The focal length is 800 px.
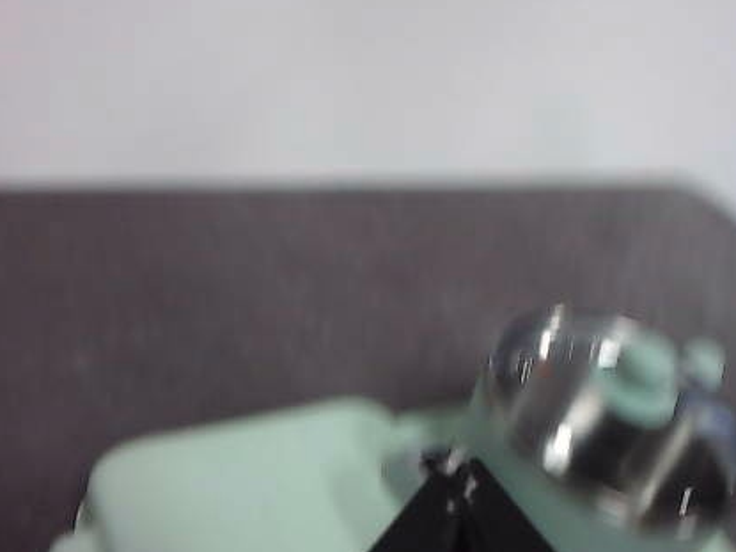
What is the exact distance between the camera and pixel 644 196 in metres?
1.04

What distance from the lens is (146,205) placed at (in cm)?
74.0

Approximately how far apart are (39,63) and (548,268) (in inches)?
19.31

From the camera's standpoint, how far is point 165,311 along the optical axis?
0.63 m

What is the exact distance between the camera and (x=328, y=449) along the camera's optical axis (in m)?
0.44

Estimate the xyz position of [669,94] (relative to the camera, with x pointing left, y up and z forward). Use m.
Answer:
(-0.391, 0.236, 1.018)

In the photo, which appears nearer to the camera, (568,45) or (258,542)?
(258,542)

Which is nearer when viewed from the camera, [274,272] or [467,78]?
[274,272]

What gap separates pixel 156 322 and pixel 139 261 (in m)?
0.07

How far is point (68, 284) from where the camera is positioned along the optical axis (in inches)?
24.80

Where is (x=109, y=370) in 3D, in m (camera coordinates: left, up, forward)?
(0.174, -0.064, 0.570)

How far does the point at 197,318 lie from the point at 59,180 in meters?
0.20

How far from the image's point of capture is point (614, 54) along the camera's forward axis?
930 mm

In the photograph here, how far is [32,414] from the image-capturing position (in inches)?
20.68

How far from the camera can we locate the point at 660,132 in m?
1.06

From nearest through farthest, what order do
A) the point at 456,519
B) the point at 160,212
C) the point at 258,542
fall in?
the point at 456,519 < the point at 258,542 < the point at 160,212

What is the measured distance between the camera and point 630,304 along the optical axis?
0.80 metres

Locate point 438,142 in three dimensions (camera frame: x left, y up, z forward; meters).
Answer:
(-0.079, 0.148, 0.896)

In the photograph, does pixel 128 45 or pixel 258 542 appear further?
pixel 128 45

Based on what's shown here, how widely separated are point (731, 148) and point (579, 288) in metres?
0.52

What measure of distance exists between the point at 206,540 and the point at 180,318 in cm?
27.1

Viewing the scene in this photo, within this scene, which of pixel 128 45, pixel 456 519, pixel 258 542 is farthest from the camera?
pixel 128 45

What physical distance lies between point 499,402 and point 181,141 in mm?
461
